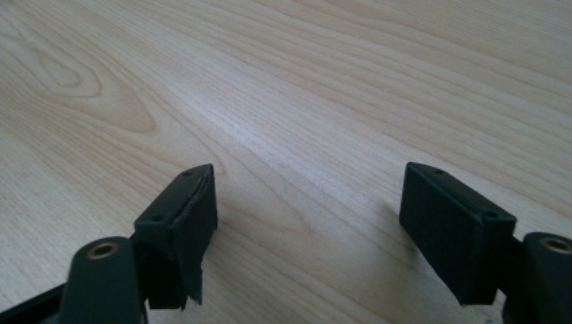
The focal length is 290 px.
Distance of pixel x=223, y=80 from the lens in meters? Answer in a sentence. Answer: The camera sees pixel x=223, y=80 at a depth of 0.142 meters.
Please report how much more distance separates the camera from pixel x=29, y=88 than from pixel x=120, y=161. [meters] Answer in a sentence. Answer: Along the depth axis, pixel x=29, y=88 lies beyond pixel x=120, y=161 by 0.021 meters.
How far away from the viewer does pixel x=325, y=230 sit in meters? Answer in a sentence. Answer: Pixel x=325, y=230 has a depth from the camera of 0.106 meters.
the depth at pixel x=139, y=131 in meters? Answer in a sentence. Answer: The camera depth at pixel x=139, y=131 is 0.127 meters.
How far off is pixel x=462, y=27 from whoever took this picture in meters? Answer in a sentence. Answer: Pixel x=462, y=27 appears at a camera distance of 0.163 meters.
